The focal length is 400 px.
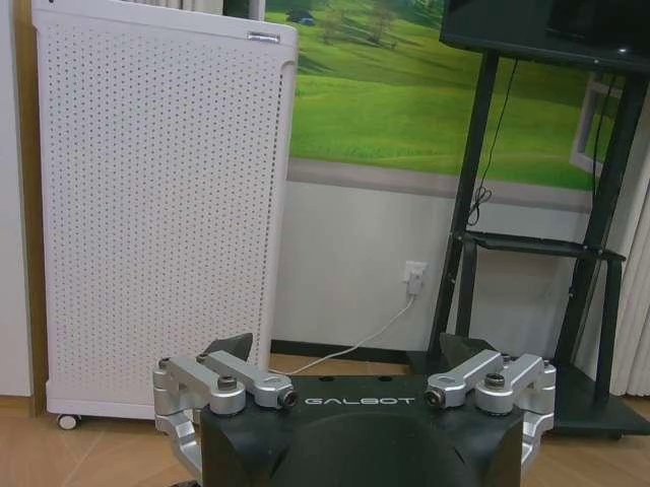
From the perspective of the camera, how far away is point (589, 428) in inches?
48.26

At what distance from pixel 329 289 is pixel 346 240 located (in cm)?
20.6

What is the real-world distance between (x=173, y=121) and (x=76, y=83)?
0.22 meters

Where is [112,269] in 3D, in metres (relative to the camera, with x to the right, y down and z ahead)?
(-0.523, 0.049, 0.971)

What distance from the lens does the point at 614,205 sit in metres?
1.49

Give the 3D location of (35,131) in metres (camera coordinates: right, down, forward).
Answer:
(-0.711, -0.289, 0.966)

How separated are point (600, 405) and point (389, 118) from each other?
1226 mm

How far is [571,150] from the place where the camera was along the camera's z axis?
58.48 inches

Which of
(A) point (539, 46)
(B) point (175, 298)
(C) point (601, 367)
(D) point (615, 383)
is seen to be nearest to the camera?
(B) point (175, 298)

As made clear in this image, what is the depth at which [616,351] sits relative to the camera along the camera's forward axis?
150.3cm

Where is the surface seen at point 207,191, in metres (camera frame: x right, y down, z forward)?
(-0.279, -0.137, 0.940)

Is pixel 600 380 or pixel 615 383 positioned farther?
pixel 615 383

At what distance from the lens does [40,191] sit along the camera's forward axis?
39.33 inches

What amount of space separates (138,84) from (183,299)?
0.51 metres

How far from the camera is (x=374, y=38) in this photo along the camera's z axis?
4.489 feet

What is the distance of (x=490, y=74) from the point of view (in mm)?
1278

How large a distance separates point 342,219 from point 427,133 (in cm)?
43.8

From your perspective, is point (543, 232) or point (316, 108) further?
point (543, 232)

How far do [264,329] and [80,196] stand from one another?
1.778 ft

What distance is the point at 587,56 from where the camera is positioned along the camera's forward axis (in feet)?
3.87

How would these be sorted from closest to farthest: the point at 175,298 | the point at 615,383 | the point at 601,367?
the point at 175,298 < the point at 601,367 < the point at 615,383

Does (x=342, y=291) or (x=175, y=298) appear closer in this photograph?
(x=175, y=298)

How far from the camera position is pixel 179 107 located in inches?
35.23
